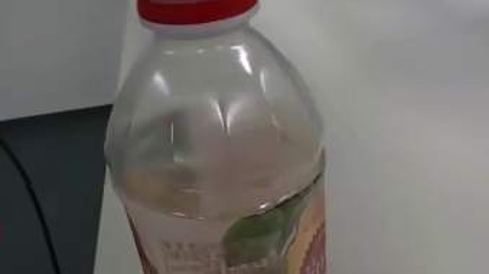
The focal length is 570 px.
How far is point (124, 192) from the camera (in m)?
0.161
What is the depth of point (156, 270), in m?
0.175
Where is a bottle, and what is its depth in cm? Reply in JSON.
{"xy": [215, 160], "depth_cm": 15.0}
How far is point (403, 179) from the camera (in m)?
0.399
